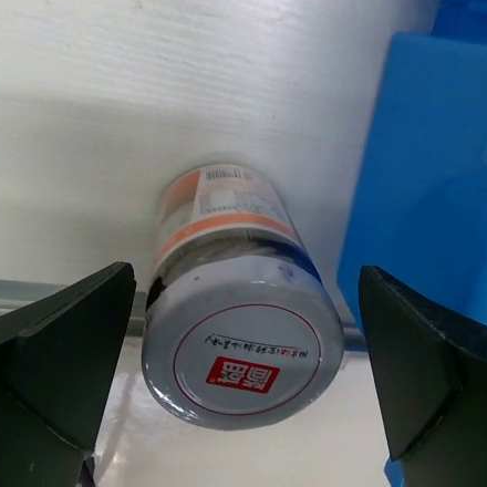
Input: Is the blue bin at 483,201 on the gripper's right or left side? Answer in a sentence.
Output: To center on the blue bin at 483,201, the arm must translate right.
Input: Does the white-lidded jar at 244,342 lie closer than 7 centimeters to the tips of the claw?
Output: Yes
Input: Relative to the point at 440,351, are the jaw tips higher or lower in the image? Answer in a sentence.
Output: The jaw tips are higher in the image.
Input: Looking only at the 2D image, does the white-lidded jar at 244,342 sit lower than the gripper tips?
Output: Yes.
